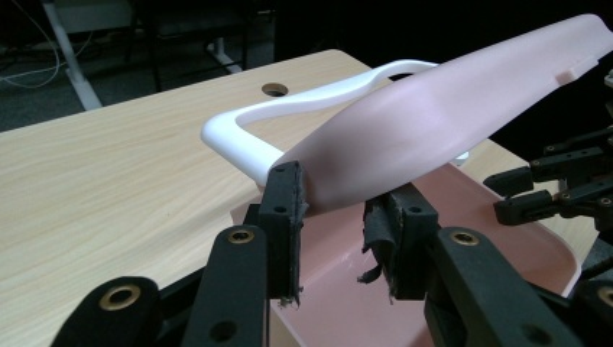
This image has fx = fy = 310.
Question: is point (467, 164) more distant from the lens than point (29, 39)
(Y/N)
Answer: N

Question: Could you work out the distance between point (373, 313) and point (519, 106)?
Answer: The distance of point (373, 313) from point (519, 106) is about 26.9 centimetres.

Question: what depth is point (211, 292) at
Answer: Point (211, 292) lies at roughly 5.6 centimetres from the camera.

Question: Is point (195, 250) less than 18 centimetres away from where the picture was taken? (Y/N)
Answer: N

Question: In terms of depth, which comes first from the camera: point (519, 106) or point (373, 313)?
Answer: Of point (519, 106) and point (373, 313), the shallower in depth is point (519, 106).

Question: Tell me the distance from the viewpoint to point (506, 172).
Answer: Point (506, 172) lies at roughly 28.0 centimetres from the camera.

